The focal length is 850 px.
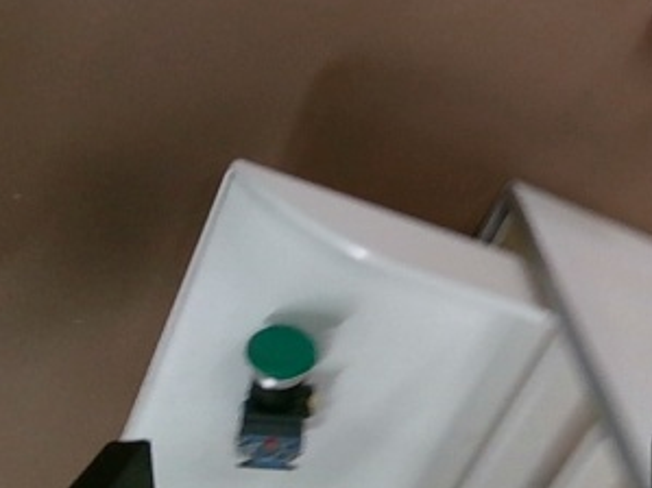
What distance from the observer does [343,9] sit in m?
0.478

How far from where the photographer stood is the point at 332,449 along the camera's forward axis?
1.821 ft

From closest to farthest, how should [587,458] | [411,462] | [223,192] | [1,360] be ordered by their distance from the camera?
[587,458]
[223,192]
[411,462]
[1,360]

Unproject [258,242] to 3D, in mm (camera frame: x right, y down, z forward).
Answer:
(-35, -2, 474)

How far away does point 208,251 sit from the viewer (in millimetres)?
467

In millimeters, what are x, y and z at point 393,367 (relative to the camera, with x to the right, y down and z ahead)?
(42, 73, 521)

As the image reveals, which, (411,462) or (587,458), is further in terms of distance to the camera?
(411,462)

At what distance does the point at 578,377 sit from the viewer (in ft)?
1.225

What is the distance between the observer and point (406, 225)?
0.438 meters

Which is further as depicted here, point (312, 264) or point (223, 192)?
point (312, 264)

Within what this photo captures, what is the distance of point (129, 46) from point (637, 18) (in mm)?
297

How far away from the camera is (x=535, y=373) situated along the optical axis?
0.409 metres

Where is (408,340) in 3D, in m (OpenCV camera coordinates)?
(0.050, 0.057, 0.510)

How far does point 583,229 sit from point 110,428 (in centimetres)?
36.2

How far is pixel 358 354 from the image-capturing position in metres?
0.516

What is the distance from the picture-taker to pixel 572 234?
48.3 cm

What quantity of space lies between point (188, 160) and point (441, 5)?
7.12 inches

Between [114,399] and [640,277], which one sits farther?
[114,399]

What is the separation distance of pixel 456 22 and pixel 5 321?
352 millimetres

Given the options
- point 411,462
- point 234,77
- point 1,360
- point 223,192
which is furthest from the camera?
point 1,360

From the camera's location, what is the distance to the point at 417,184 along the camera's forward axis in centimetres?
53.6

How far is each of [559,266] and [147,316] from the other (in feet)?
0.948

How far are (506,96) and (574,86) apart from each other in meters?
0.042
